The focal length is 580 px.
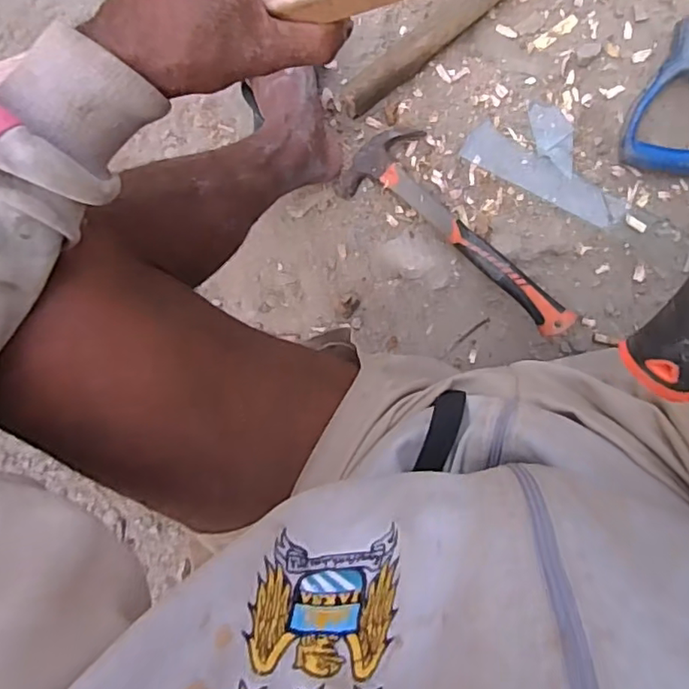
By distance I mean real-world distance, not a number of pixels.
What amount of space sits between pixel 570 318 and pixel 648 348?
0.338 m

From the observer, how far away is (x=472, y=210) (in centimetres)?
69.2

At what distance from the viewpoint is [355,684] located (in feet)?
0.772

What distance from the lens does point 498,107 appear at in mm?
654

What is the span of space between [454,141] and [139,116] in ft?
1.564

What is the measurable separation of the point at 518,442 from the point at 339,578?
0.582 feet

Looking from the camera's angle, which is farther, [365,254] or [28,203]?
[365,254]

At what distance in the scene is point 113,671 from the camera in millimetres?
226

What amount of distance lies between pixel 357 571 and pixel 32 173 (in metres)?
0.223

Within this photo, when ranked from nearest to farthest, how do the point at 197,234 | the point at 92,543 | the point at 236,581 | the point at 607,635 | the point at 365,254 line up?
the point at 607,635 < the point at 236,581 < the point at 92,543 < the point at 197,234 < the point at 365,254

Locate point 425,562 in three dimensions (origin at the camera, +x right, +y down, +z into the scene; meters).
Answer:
(0.038, 0.086, 0.266)

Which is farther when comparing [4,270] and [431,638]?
[4,270]

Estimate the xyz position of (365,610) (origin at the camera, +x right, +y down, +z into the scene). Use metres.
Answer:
(0.013, 0.101, 0.265)

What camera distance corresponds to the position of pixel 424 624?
0.798 feet

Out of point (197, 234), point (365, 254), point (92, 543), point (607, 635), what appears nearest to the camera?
point (607, 635)

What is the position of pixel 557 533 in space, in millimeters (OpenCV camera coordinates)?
(94, 77, 259)

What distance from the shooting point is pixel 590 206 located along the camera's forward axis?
0.663 meters

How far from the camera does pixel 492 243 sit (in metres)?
0.685

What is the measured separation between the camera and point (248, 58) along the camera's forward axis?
0.940 ft

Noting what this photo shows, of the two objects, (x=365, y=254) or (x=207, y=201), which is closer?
(x=207, y=201)

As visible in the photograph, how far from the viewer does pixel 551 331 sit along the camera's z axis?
646mm

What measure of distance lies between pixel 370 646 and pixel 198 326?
0.767 ft

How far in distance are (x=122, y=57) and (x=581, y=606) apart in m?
0.297
